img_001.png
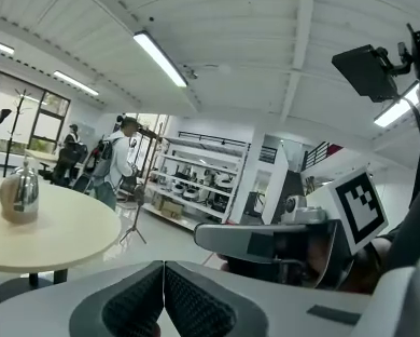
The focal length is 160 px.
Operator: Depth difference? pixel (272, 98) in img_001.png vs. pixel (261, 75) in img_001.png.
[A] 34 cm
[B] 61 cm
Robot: B
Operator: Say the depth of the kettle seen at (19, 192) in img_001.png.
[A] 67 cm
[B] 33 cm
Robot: B
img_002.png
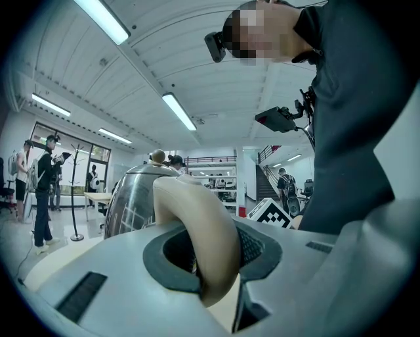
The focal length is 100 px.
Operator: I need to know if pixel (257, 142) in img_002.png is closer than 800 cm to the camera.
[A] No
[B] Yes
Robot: B
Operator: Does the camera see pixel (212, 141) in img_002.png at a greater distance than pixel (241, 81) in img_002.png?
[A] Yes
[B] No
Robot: A
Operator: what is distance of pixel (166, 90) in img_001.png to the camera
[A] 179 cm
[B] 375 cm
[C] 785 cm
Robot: B
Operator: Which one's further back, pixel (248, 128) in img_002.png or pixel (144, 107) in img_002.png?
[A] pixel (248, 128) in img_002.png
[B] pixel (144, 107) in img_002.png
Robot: A
